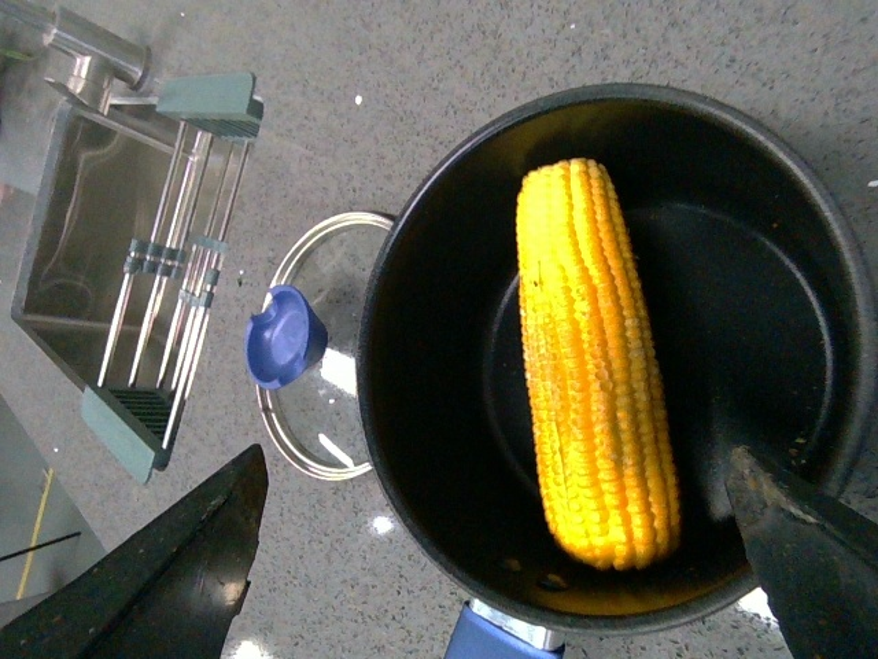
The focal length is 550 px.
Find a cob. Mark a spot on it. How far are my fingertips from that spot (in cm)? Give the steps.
Where the fingertips would meet: pixel (482, 458), depth ~ 10.0 cm
Cob: pixel (597, 364), depth ~ 19.5 cm
Ahead = object depth - fingertip depth = 19.5 - 10.0 = 9.5 cm
Right of the fingertips ~ 4.8 cm
Down from the fingertips ~ -1.2 cm
Distance = sqrt(ahead**2 + right**2 + down**2) = sqrt(9.5**2 + 4.8**2 + (-1.2)**2) = 10.7 cm
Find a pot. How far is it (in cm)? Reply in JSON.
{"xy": [439, 412], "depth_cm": 25.0}
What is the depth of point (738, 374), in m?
0.211
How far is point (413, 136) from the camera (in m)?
0.340
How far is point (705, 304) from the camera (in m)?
0.221
